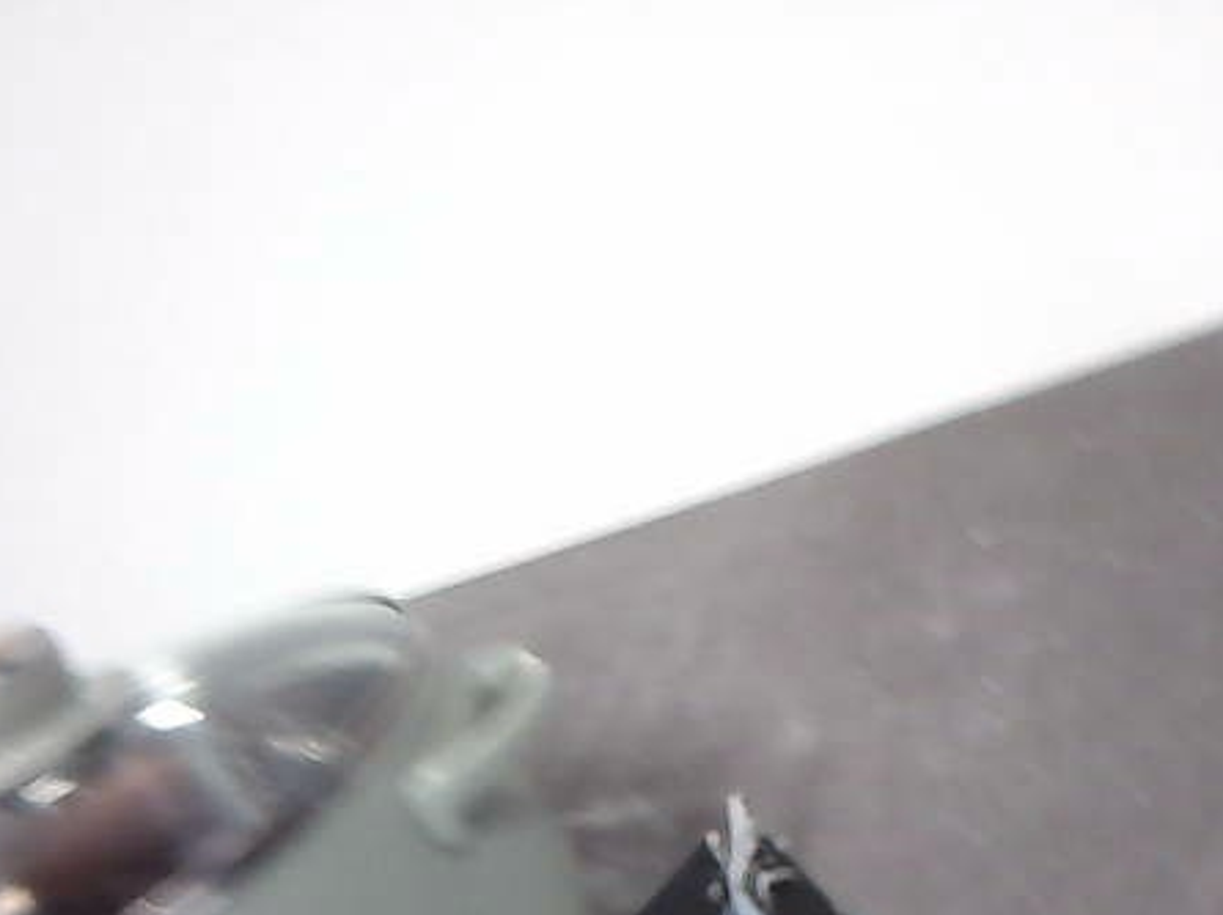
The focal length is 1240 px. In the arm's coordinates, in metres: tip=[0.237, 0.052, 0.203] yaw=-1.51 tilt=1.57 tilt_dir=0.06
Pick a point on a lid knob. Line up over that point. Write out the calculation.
Lid knob: pixel (12, 693)
Where the gripper would land: below the picture
Error right in the picture ≈ -0.229 m
Error up in the picture ≈ 0.222 m
Picture right, in the arm's axes = (cos(yaw), sin(yaw)) = (cos(-1.51), sin(-1.51)) = (0.061, -0.998)
Picture up, in the arm's axes = (-sin(yaw), cos(yaw)) = (0.998, 0.061)
Move = error right × picture right + error up × picture up = -0.229 × (0.061, -0.998) + 0.222 × (0.998, 0.061) = (0.208, 0.242) m
Goal = tip + move = (0.237, 0.052) + (0.208, 0.242) = (0.445, 0.294) m
Length of the move = √(0.208² + 0.242²) = 0.319 m
Lined up before moving (within 0.02 m)? 0.319 ≥ 0.02, so no
